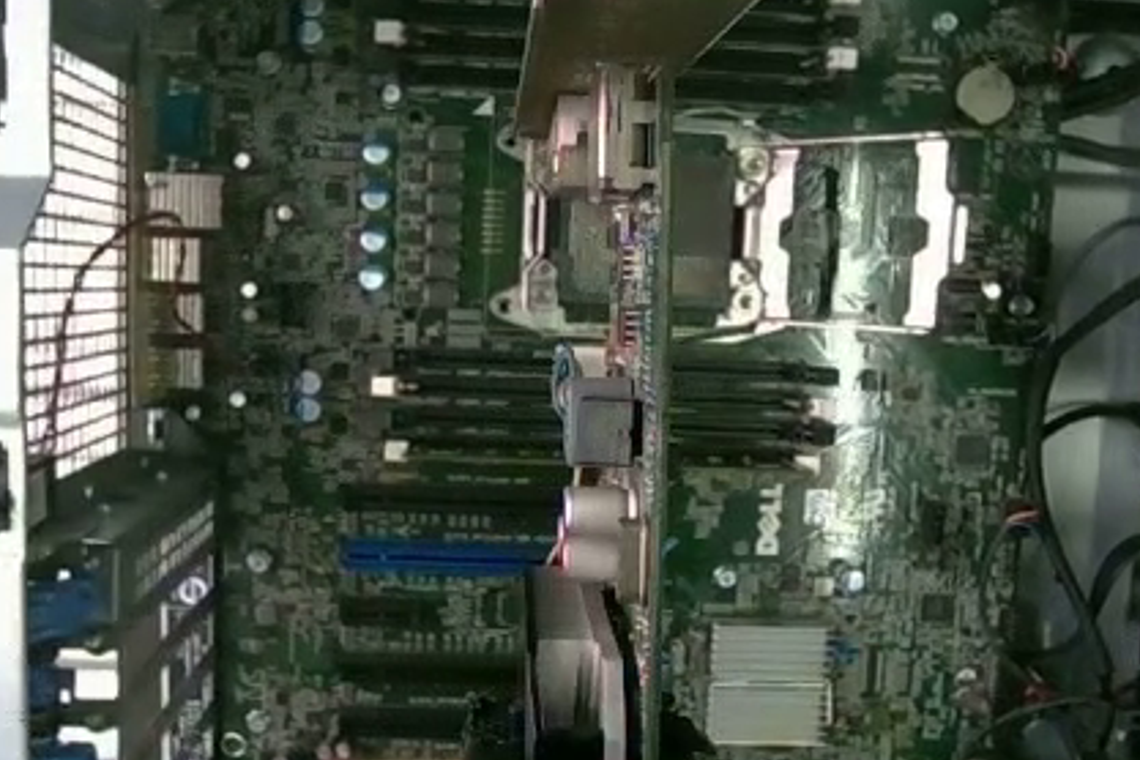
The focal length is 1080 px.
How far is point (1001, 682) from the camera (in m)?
0.392
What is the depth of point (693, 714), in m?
0.389
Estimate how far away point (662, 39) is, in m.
0.118
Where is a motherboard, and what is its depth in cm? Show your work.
Location: (405, 299)
Endpoints: (189, 397), (1019, 375)
Apparent size = sqrt((1019 - 189)**2 + (397 - 375)**2) = 830 px
True size ~ 29.0 cm
Depth = focal length * true size / apparent size = 1080 * 29.0 / 830 = 37.7 cm
